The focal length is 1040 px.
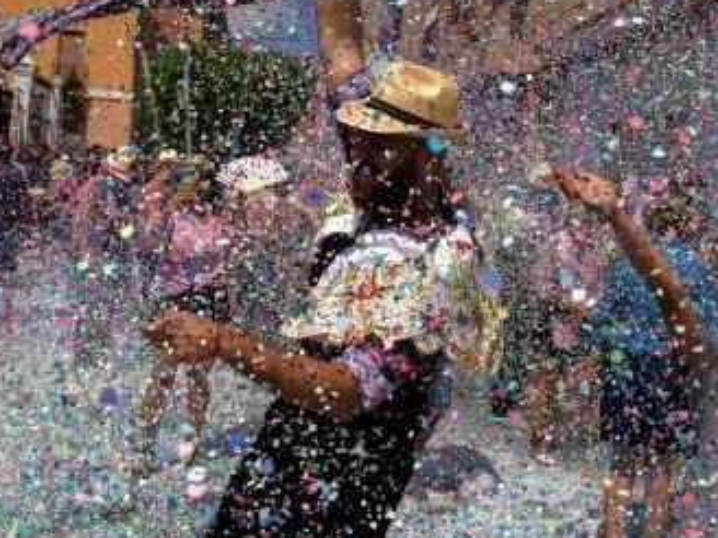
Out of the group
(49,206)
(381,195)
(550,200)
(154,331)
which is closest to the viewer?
(154,331)

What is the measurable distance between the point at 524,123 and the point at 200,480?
9.04 meters

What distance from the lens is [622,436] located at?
14.1 feet

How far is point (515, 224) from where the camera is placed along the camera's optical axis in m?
7.42

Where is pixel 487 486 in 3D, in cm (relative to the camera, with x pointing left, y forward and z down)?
(-63, 513, 107)

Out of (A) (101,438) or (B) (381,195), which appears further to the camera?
(A) (101,438)

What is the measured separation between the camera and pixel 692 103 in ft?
34.1

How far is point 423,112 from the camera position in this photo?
2031 mm

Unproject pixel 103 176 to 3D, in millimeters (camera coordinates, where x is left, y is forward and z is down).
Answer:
(1997, 8179, -731)

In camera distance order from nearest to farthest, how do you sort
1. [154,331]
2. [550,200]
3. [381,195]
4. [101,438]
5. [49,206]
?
1. [154,331]
2. [381,195]
3. [101,438]
4. [550,200]
5. [49,206]

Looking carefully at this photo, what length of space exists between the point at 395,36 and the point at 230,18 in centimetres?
471

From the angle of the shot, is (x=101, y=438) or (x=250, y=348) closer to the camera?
(x=250, y=348)

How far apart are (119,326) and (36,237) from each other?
14.8 feet

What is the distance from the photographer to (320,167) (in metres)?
8.22

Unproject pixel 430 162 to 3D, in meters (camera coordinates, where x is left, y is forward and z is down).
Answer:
(-0.14, 2.09, -0.21)

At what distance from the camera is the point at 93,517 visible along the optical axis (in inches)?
167

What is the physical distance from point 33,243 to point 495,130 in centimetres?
550

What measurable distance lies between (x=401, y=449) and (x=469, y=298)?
35cm

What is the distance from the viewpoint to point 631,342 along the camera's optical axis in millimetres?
4118

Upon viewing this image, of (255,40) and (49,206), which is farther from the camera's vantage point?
(49,206)

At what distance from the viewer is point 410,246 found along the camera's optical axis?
2031 mm

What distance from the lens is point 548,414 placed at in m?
6.17

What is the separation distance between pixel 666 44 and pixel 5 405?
7.61m
